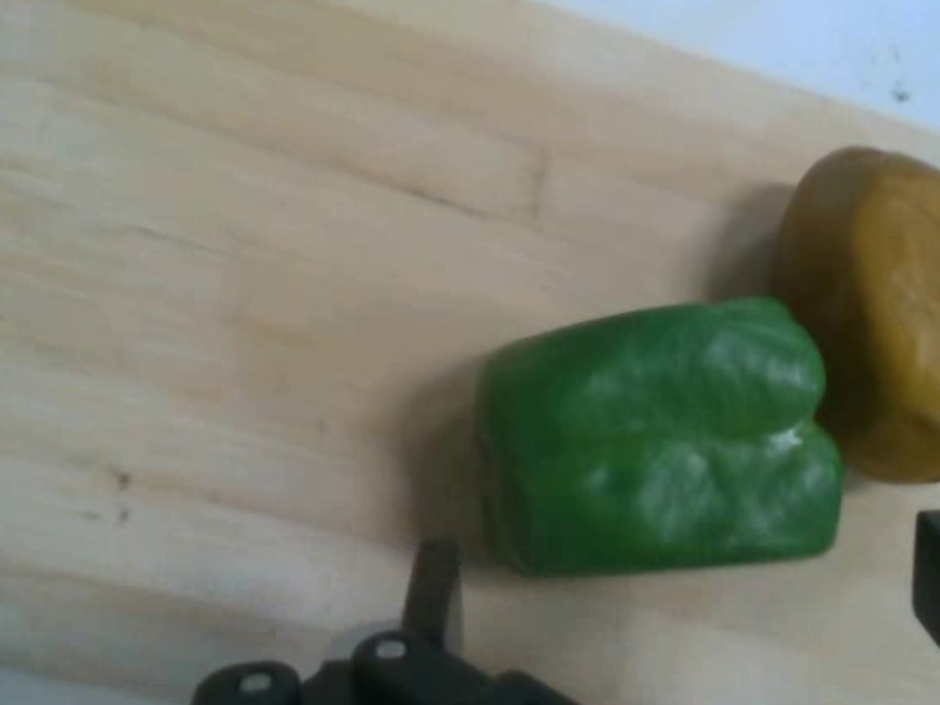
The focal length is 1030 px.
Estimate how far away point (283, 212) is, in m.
0.273
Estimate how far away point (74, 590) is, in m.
0.246
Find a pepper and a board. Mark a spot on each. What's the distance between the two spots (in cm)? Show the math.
Pepper: at (651, 438), depth ≈ 22.4 cm
Board: at (257, 212), depth ≈ 27.1 cm
Offset across the image ≈ 11.2 cm
Depth offset = 27.1 − 22.4 = 4.7 cm
Straight-line distance = √(offset across the image² + depth offset²) = √(11.2² + 4.7²) = 12.1 cm
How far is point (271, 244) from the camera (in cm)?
27.1
